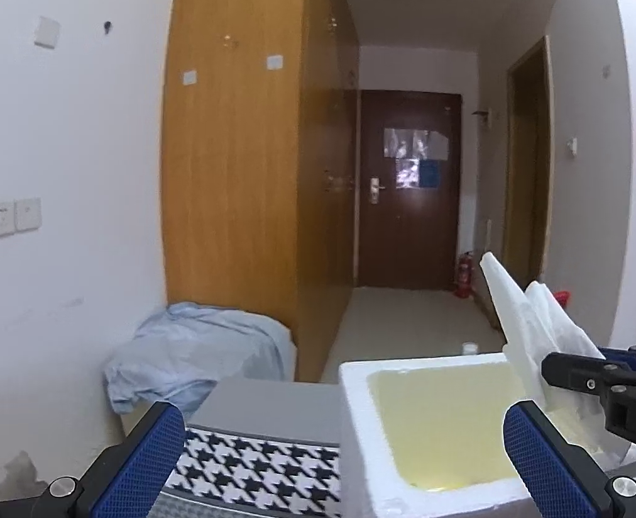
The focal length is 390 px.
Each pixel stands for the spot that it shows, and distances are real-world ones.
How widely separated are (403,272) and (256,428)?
11.759 feet

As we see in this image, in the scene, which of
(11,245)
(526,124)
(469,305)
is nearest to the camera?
(11,245)

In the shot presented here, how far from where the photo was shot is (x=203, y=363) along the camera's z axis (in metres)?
1.167

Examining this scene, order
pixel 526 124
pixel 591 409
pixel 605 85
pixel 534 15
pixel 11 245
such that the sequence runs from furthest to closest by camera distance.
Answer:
pixel 526 124, pixel 534 15, pixel 605 85, pixel 11 245, pixel 591 409

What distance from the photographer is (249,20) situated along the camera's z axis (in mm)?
1319

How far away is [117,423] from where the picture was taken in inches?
46.88

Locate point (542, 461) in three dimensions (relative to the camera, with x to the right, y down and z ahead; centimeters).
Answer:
(5.6, 5.0, 7.5)

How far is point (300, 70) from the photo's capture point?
1334 mm

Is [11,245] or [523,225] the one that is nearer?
[11,245]

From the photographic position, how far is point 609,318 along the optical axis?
1.208 meters

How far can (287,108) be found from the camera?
1.366 meters

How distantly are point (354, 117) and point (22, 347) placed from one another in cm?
325.7

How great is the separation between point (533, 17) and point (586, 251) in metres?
1.581

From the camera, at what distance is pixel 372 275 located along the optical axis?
398.4cm

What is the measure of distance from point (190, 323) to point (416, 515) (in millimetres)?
1410

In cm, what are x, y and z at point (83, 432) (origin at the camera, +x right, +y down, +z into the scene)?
(-78.0, 54.2, 100.1)

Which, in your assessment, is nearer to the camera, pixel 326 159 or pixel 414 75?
pixel 326 159

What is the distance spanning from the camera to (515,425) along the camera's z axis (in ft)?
0.307

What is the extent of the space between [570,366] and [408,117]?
3871 millimetres

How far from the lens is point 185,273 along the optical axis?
1.565 metres

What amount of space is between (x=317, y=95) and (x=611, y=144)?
1321mm

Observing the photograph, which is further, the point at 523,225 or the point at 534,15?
the point at 523,225

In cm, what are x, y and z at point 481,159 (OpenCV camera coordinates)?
(155.7, -98.3, 341.4)
